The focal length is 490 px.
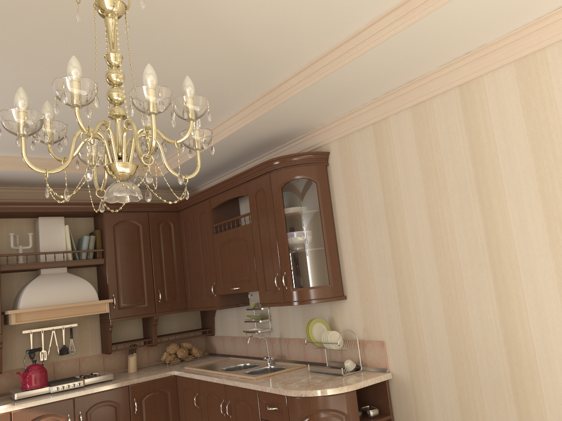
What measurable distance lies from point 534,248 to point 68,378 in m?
3.48

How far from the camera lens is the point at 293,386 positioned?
9.52 ft

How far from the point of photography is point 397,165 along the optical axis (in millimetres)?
2932

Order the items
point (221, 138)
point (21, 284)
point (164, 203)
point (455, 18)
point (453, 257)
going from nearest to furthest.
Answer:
1. point (455, 18)
2. point (453, 257)
3. point (221, 138)
4. point (21, 284)
5. point (164, 203)

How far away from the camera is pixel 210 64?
2520 millimetres

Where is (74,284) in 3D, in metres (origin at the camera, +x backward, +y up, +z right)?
(-3.96, -0.60, -1.68)

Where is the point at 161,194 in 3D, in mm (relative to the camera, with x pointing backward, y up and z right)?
(-4878, 162, -1202)

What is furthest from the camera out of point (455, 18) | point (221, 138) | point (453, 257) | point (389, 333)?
point (221, 138)

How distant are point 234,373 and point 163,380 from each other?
0.75 meters

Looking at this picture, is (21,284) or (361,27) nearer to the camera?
(361,27)

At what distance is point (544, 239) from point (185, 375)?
2824mm

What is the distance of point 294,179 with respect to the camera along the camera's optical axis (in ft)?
11.0

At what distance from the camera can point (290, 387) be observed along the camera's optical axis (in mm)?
2870

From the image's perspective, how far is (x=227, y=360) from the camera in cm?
424

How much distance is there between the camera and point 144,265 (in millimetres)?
4356

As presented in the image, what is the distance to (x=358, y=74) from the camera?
2.61 meters

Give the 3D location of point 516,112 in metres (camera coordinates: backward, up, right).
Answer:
(-2.35, 0.47, 1.14)

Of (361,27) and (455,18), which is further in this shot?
(361,27)

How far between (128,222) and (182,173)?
0.66 meters

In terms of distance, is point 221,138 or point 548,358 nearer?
point 548,358

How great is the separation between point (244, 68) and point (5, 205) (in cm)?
238

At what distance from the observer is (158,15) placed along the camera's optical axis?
2022 mm

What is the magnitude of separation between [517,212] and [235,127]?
6.01 ft
